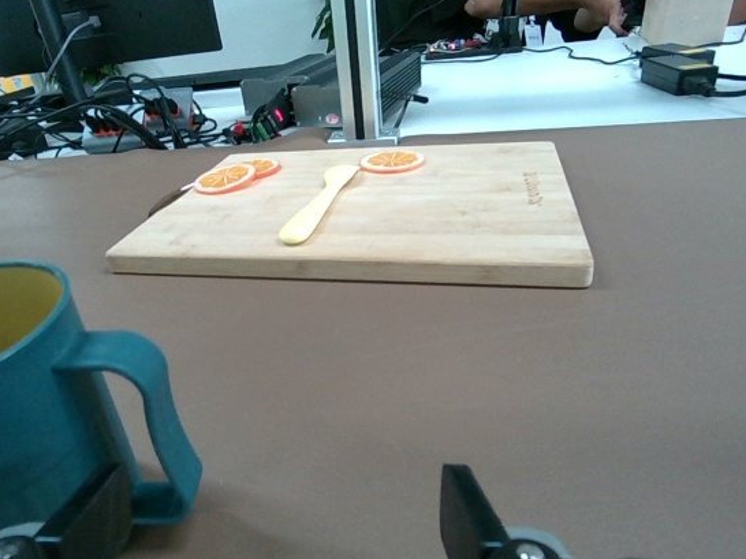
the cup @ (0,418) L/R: left
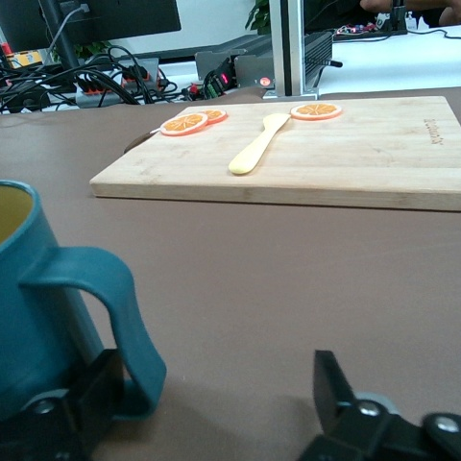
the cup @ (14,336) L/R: left
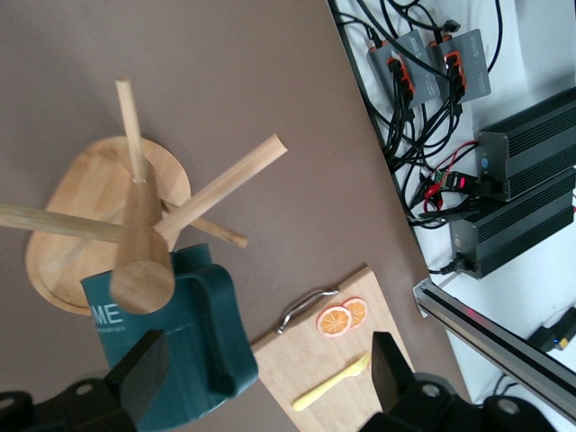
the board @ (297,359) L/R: right
